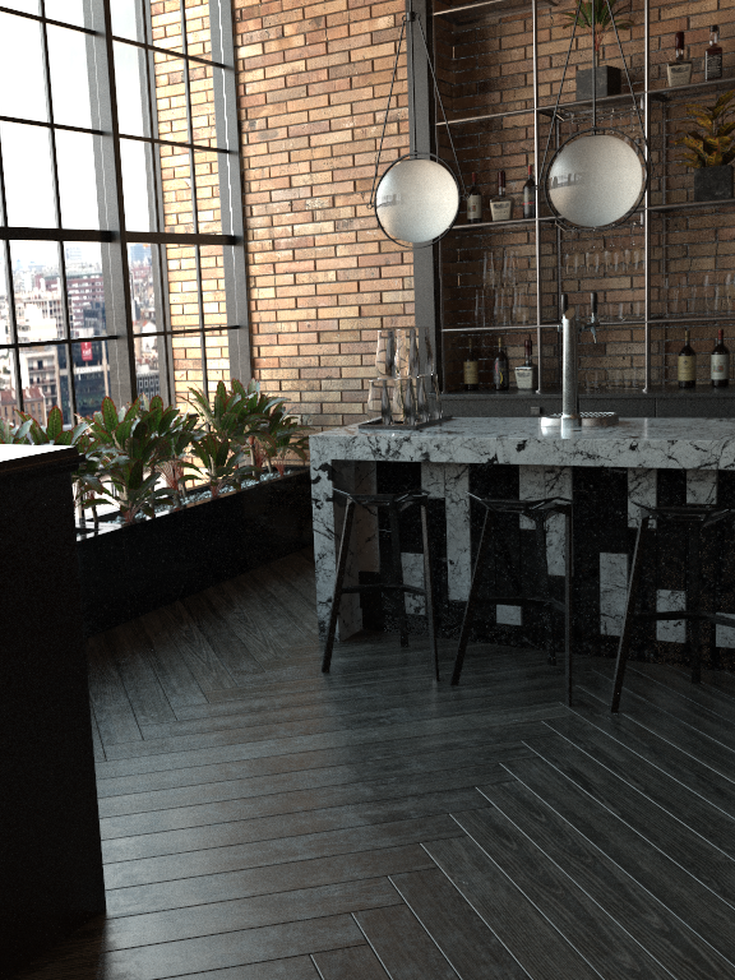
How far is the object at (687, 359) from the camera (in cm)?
592.8
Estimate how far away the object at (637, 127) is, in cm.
580.7
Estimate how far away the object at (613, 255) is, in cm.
595.4
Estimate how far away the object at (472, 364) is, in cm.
659.1
